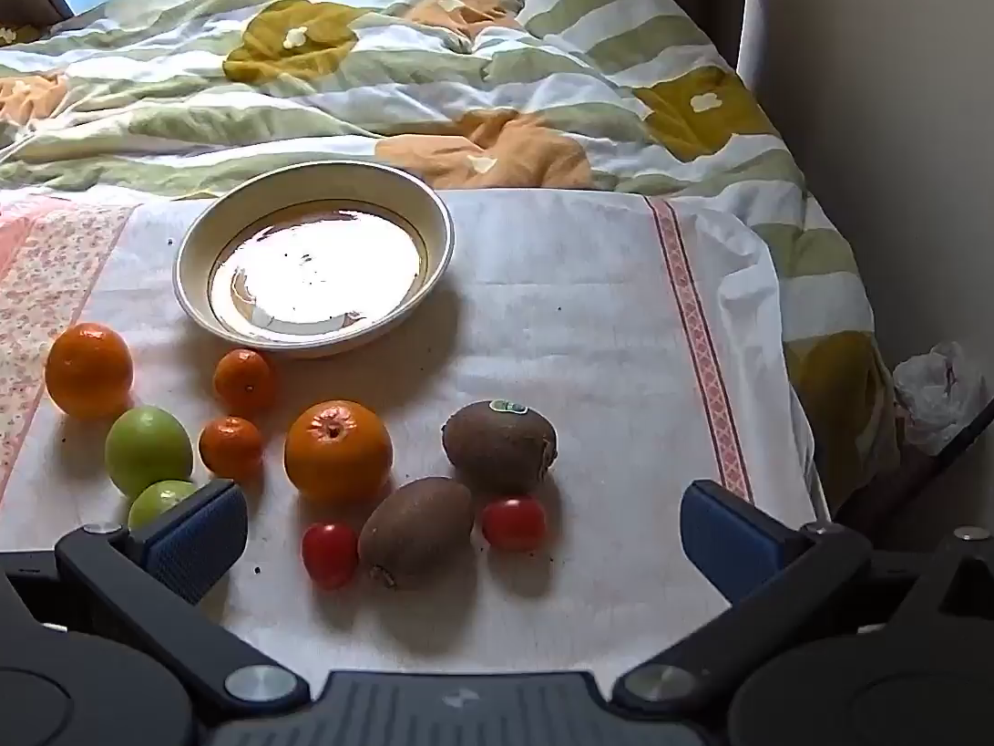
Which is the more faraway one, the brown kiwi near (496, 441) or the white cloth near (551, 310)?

As for the brown kiwi near (496, 441) and the white cloth near (551, 310), the farther away is the white cloth.

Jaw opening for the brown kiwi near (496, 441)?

To fit around the brown kiwi near (496, 441), the fingers should spread 6.1 centimetres.

